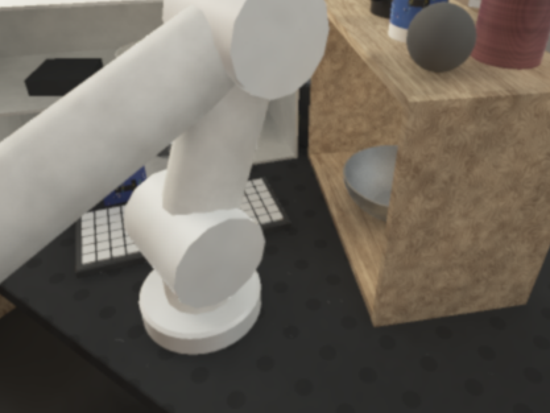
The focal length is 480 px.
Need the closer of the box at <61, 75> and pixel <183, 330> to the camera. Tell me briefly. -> pixel <183, 330>
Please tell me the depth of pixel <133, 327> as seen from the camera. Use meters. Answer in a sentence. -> I'd say 0.591 m.
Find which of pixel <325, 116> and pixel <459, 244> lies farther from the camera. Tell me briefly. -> Pixel <325, 116>.
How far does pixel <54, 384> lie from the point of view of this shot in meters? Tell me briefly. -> 1.246 m, roughly.
